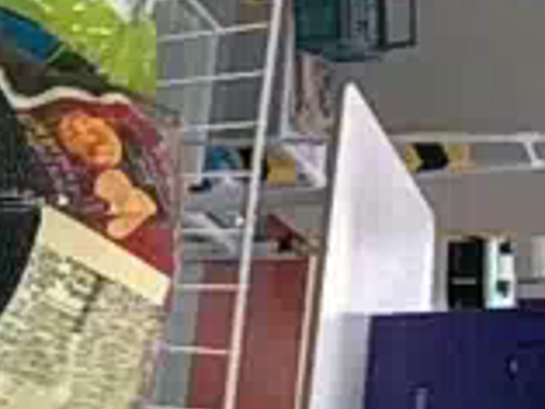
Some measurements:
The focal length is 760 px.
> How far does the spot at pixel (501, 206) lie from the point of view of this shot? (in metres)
The depth is 2.506 metres.
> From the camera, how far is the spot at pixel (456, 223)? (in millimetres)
It's about 2658 millimetres away.
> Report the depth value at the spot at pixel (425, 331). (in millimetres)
About 1157 millimetres from the camera.
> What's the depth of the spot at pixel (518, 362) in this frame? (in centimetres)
I'd say 106.1 centimetres.
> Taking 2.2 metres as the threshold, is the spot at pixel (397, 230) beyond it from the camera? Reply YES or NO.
NO
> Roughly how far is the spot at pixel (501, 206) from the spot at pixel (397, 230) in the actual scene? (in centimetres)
Around 124.7 centimetres, point to point.
